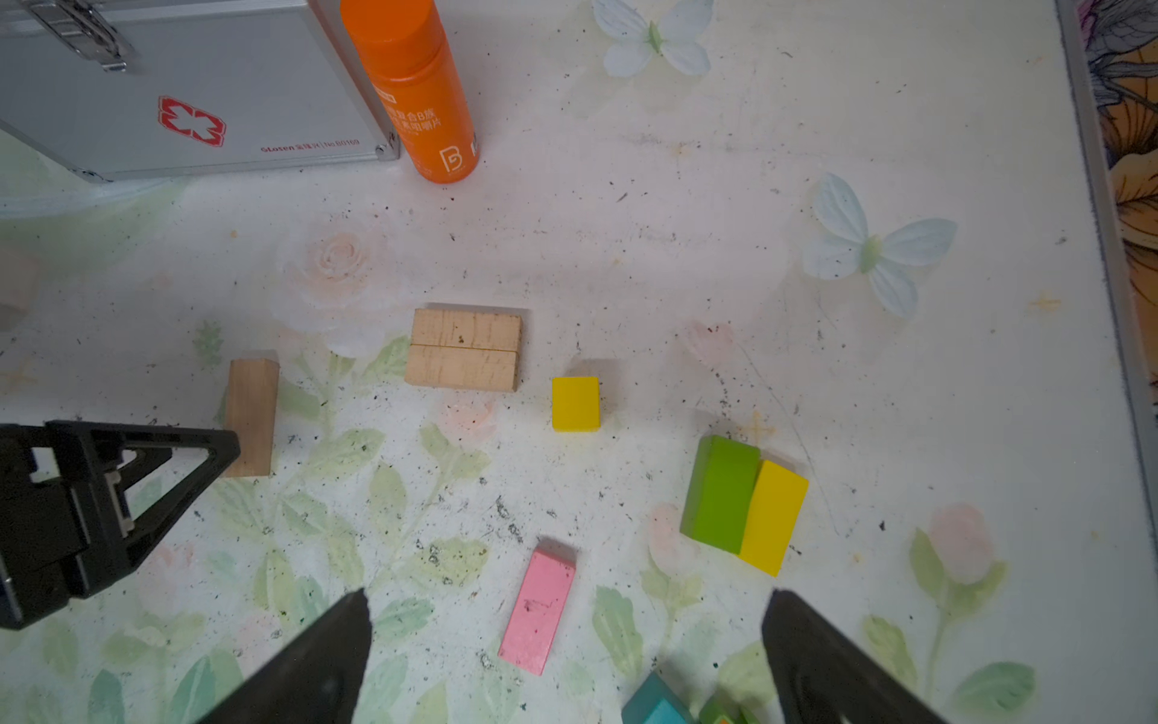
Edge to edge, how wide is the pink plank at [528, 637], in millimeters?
Close to 27mm.
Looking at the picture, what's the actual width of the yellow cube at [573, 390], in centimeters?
My estimate is 2.9cm.
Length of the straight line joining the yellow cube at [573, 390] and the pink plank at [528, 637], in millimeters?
Approximately 141mm.
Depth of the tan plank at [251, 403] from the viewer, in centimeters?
It's roughly 27.5cm from the lens.
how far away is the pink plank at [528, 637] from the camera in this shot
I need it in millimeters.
243mm, roughly.
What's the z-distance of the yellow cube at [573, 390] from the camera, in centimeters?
The camera is 25.5cm from the yellow cube at [573, 390].
